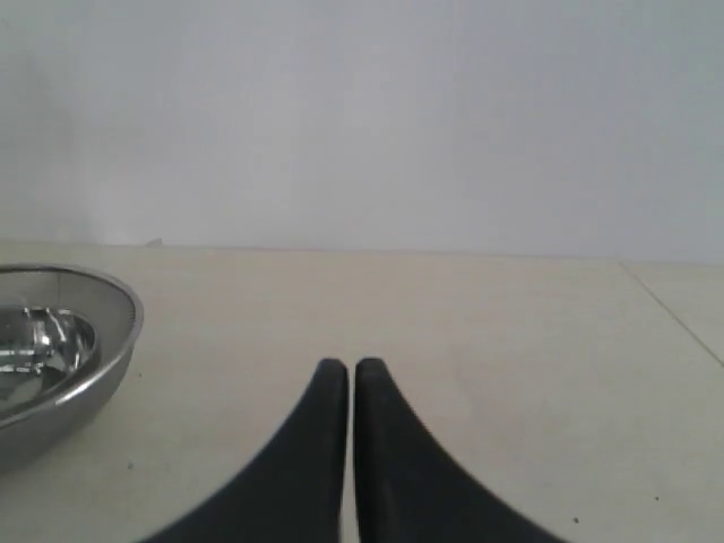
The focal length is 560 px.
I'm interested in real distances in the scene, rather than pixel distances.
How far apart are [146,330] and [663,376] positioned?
488mm

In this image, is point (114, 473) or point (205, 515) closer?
point (205, 515)

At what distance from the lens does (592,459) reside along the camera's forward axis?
415 mm

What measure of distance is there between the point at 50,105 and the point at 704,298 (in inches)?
30.46

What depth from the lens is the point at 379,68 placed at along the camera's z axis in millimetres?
610

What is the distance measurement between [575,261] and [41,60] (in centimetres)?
67.3

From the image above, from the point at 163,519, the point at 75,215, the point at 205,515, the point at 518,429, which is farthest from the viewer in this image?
the point at 75,215

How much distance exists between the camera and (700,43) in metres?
0.61

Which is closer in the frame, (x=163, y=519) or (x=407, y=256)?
(x=163, y=519)

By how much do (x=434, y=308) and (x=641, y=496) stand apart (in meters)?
0.27

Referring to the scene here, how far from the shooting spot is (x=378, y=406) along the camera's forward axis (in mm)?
93

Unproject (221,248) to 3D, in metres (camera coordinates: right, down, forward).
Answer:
(-0.181, 0.005, 0.723)

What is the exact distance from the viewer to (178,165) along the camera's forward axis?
0.66m

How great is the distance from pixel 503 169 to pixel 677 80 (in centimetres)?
20.6

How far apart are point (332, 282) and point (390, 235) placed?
4.21 inches

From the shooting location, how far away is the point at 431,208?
0.70 metres

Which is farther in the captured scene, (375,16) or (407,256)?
(407,256)

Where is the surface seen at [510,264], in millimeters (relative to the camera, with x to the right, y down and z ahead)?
(194, 26, 720)

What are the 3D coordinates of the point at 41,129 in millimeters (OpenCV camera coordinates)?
(-359, -129, 633)

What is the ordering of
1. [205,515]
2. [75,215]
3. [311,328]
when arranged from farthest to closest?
[75,215] > [311,328] > [205,515]

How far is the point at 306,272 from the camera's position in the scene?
26.70 inches

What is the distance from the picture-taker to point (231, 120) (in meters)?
0.64

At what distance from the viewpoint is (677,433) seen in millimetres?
444
